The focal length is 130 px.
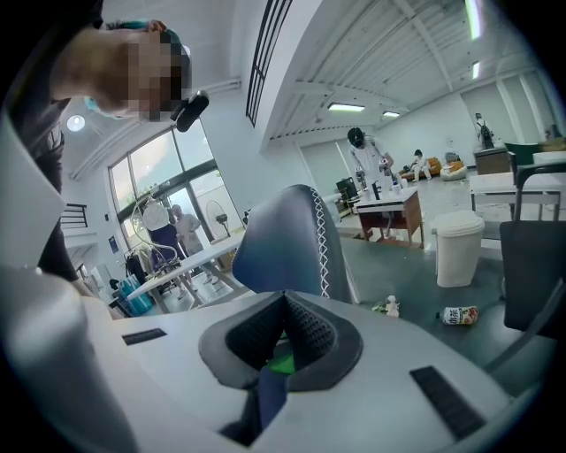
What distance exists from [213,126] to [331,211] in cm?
402.4

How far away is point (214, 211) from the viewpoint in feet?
10.756

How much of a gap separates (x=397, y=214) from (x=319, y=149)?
3.545 m

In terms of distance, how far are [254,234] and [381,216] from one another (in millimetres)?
1754

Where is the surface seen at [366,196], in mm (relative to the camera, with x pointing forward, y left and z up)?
(1322, -901, 318)

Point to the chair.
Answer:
(284, 234)

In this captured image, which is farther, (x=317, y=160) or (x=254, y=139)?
(x=317, y=160)

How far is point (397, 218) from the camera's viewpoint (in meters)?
1.258

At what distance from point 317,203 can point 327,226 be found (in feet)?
0.119

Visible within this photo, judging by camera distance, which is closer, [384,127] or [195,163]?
[195,163]

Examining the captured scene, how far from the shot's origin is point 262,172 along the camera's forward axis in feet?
11.198

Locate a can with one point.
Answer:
[459,314]

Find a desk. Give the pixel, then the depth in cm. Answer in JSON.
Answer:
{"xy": [389, 208], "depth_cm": 105.7}

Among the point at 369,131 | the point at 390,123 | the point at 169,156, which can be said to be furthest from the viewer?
the point at 369,131

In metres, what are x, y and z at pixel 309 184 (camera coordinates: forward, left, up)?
(3.764, -0.744, 1.203)

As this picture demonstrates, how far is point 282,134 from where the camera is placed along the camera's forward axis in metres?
3.275

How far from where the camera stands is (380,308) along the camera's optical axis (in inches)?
24.82

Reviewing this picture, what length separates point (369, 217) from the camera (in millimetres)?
1479

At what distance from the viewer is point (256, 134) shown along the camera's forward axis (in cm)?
305.2

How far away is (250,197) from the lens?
3.388 m
